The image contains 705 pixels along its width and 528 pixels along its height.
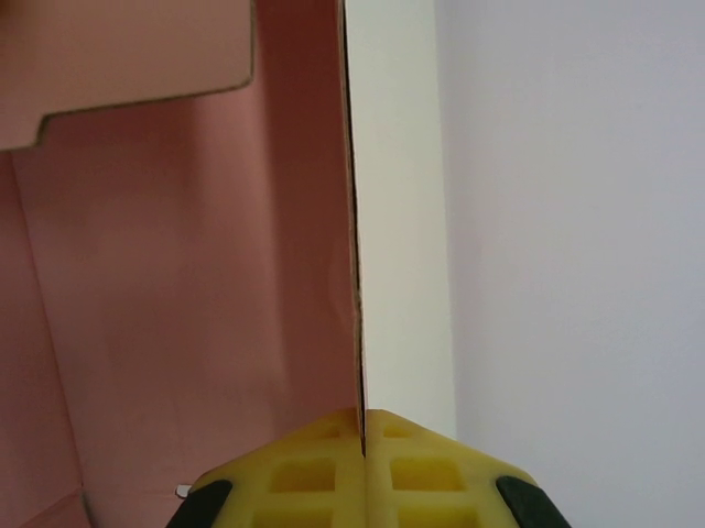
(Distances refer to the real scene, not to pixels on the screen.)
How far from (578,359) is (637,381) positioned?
61mm

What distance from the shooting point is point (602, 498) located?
20.68 inches

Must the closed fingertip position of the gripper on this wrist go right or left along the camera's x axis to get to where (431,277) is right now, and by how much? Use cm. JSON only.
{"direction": "right", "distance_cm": 8.1}

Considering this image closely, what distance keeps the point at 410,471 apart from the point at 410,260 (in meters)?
0.338

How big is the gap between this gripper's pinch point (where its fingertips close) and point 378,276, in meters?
0.251

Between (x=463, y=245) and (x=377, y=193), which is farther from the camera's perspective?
(x=463, y=245)

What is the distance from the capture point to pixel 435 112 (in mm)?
452

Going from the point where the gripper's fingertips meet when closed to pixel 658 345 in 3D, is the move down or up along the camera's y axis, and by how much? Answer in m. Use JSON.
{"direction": "down", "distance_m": 0.053}

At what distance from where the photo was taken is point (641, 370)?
46.8cm

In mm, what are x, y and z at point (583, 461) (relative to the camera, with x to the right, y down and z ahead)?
(280, 243, 523)

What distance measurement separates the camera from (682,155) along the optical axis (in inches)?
15.84

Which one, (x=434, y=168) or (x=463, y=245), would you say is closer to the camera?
(x=434, y=168)

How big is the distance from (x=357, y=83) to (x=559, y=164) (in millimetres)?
264

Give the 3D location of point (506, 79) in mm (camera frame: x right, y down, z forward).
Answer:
(158, -193, 447)

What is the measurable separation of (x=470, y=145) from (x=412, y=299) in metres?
0.197

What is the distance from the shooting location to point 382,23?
0.327 metres

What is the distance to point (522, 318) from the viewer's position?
20.21 inches

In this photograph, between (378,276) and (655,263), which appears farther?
(655,263)

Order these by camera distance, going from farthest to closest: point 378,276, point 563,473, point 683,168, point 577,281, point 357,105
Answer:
1. point 563,473
2. point 577,281
3. point 683,168
4. point 378,276
5. point 357,105

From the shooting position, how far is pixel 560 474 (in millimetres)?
542

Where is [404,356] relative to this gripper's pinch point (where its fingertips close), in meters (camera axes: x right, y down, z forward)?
(0.045, 0.051, 0.307)

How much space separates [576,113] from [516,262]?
169 millimetres

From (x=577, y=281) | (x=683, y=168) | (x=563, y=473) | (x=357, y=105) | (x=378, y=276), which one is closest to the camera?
(x=357, y=105)

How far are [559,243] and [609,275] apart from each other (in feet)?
0.201

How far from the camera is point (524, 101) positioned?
447 mm

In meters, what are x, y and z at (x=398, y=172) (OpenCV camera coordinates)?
(0.037, -0.078, 0.368)

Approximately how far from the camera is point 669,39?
38.2cm
